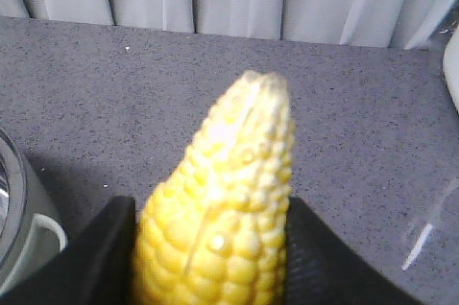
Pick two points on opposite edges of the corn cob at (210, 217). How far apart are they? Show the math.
True size ≈ 3.2 cm
Edge pixels: (143, 210), (284, 225)
Size in the image = sqrt((284 - 143)^2 + (225 - 210)^2) = 142 px
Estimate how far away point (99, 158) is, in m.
0.56
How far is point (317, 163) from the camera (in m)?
0.56
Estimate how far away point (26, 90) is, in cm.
64.0
